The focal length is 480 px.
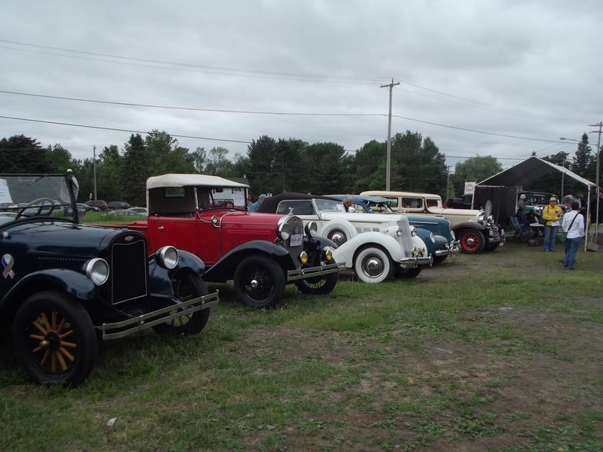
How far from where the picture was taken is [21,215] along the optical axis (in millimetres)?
4824

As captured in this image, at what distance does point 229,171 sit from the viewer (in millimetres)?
66188

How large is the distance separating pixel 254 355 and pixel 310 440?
5.83 feet

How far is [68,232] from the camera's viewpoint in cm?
445

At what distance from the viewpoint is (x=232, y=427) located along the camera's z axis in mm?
3201

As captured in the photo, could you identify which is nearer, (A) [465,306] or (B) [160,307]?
(B) [160,307]

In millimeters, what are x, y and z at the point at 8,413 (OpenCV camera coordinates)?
(-2068, 1320, 3391)

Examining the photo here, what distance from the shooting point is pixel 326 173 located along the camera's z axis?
61594mm

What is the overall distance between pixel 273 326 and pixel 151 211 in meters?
3.31

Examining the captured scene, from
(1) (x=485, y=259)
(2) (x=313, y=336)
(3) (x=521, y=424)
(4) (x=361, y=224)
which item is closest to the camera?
(3) (x=521, y=424)

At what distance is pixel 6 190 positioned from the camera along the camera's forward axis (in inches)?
196

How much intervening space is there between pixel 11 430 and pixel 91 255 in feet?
4.96

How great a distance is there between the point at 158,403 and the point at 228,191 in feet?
16.5

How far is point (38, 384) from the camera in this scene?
4.02m

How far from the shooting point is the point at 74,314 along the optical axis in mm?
3811

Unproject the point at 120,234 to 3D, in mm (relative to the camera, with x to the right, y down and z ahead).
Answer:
(-1669, 82, 4434)

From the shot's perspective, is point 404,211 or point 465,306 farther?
point 404,211

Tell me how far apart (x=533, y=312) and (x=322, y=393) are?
4.00 m

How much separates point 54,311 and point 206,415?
1.58 metres

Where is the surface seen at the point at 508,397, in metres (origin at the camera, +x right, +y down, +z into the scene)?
(1.60, 1.32, 3.70)

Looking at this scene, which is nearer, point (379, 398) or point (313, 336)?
point (379, 398)

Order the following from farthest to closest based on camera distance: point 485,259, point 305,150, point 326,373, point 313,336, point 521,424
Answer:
point 305,150, point 485,259, point 313,336, point 326,373, point 521,424

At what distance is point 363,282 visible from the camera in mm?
8922
